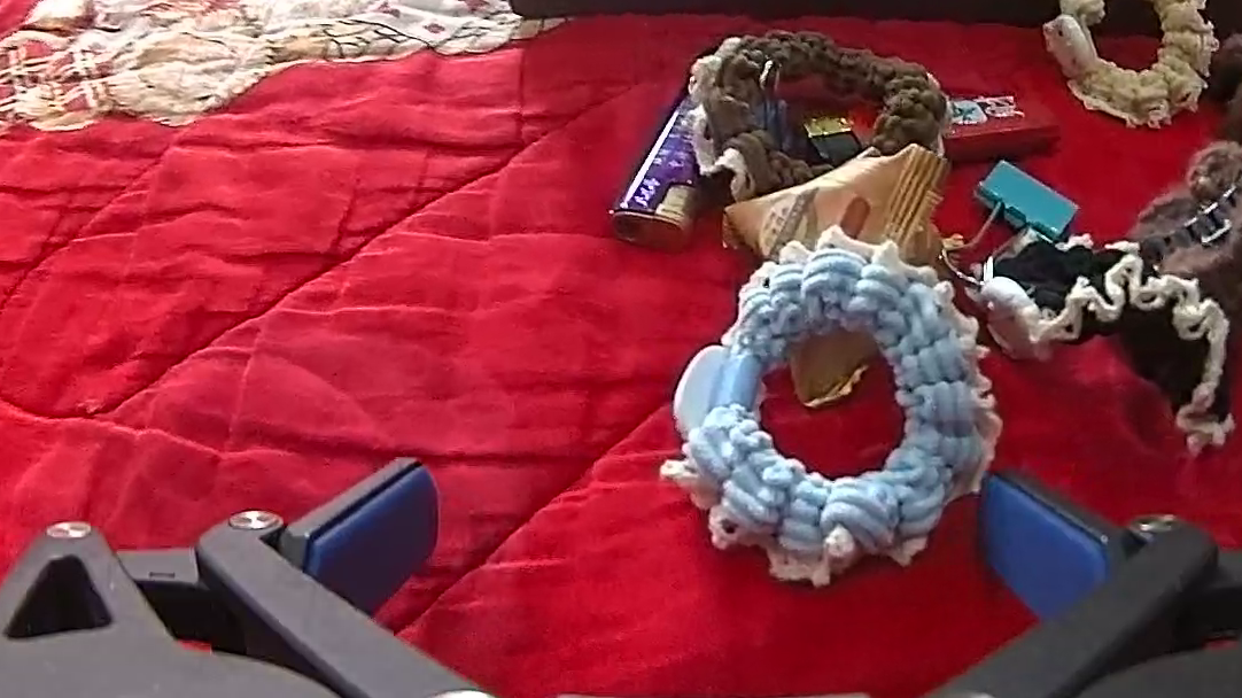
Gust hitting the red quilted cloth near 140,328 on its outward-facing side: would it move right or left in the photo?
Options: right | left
right
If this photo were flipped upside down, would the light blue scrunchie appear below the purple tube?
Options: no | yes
no
